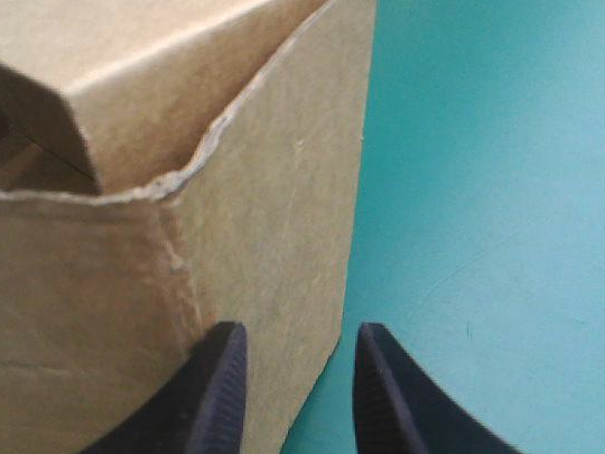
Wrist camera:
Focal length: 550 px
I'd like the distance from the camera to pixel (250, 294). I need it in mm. 139
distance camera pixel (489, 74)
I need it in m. 0.343
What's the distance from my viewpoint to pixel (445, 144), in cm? 32.2
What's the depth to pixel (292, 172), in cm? 14.1
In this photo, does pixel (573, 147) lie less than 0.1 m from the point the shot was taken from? no
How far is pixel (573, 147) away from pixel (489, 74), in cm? 7.0
